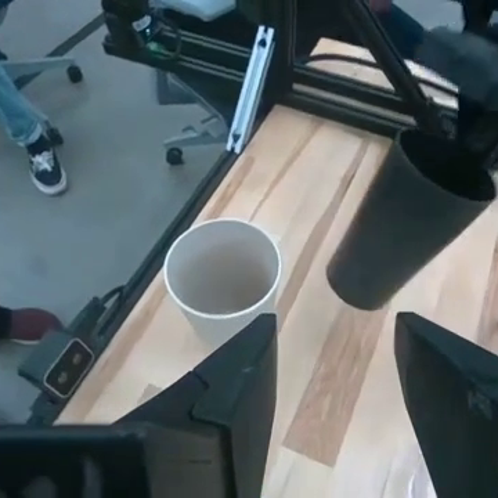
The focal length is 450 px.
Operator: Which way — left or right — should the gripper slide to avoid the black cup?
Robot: Left
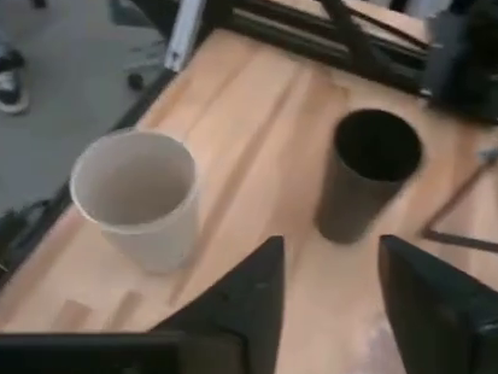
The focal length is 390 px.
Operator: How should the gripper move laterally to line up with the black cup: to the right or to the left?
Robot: Right
